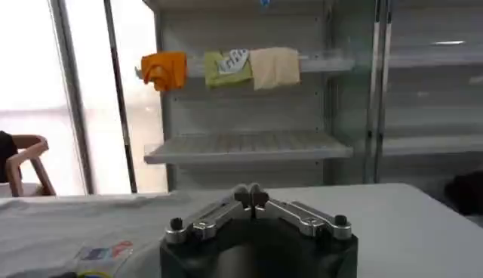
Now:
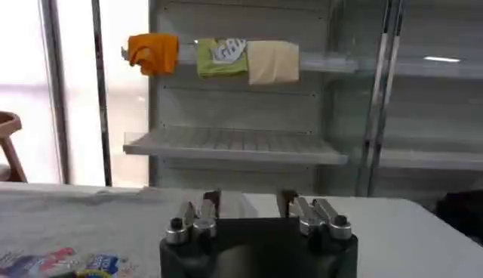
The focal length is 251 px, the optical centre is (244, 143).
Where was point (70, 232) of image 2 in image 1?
[124, 229]
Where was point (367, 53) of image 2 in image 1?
[363, 50]
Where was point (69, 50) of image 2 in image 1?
[85, 73]
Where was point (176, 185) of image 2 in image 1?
[194, 189]
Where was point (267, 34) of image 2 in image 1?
[267, 40]
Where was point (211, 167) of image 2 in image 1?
[225, 170]
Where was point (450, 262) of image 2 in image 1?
[434, 228]
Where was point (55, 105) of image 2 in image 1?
[75, 125]
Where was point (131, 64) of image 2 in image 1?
[145, 82]
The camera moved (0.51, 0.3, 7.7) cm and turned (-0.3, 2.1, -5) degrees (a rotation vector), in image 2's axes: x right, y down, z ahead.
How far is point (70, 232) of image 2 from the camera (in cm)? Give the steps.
In image 1: (124, 229)
Lens distortion: small
With the camera's turn undone = (124, 229) rotated by (0.3, -2.1, 5) degrees = (106, 218)
Parallax in x = 106 - 70 = 36 px
Pixels from centre = 106 - 244 = -138 px
Depth = (focal length × move right - pixels from centre × move ahead) / parallax = (251 × 0.51 - (-138) × 7.7) / 36 = (128.01 - (-1062.6)) / 36 = 1190.61 / 36 = 33.1 cm
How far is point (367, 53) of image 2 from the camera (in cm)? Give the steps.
In image 1: (363, 50)
Lens distortion: small
With the camera's turn undone = (363, 50) rotated by (0.3, -2.1, 5) degrees = (360, 60)
Parallax in x = 360 - 367 = -7 px, too small to triangulate
Estimated depth ≈ 88.5 cm
